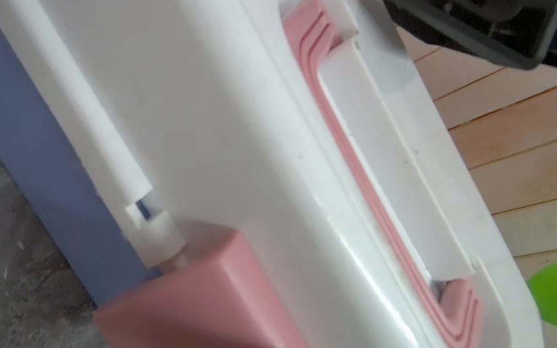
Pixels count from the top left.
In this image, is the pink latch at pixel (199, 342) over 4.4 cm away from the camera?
yes
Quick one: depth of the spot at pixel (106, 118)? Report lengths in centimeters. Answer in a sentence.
Along the camera's viewing axis, the spot at pixel (106, 118) is 10.1 cm out.
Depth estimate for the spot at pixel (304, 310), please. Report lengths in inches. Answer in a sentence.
The distance from the camera to the spot at pixel (304, 310) is 4.1 in.
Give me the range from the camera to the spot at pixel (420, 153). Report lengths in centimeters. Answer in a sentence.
The spot at pixel (420, 153) lies at roughly 16.1 cm from the camera.
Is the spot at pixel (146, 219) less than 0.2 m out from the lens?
yes
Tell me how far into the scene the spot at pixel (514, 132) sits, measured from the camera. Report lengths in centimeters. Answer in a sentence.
The spot at pixel (514, 132) lies at roughly 65.1 cm from the camera.
